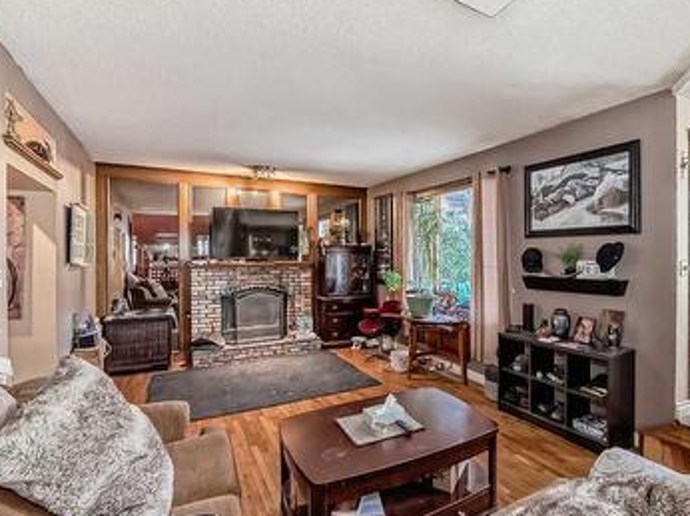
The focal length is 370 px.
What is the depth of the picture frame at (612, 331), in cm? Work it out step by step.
Edges: (613, 310), (613, 347)
Physical size ≈ 27.2 cm
Size in the image = 347 − 310 = 37 px
Distance = focal length × physical size ÷ size in the image = 370 × 27.2 ÷ 37 = 272.0 cm
